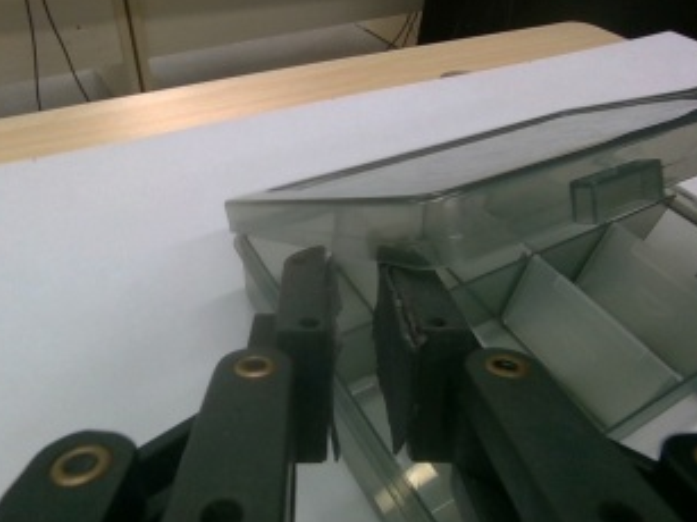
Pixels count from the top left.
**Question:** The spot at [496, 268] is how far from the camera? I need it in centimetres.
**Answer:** 19.2 centimetres.

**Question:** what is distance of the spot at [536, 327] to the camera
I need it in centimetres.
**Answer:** Looks like 20.9 centimetres.

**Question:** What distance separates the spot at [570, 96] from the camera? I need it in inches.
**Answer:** About 15.8 inches.

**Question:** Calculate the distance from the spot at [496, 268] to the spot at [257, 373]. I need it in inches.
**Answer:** approx 5.6 inches

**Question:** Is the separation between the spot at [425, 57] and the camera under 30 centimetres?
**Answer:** no

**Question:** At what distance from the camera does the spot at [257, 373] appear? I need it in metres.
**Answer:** Roughly 0.067 metres.

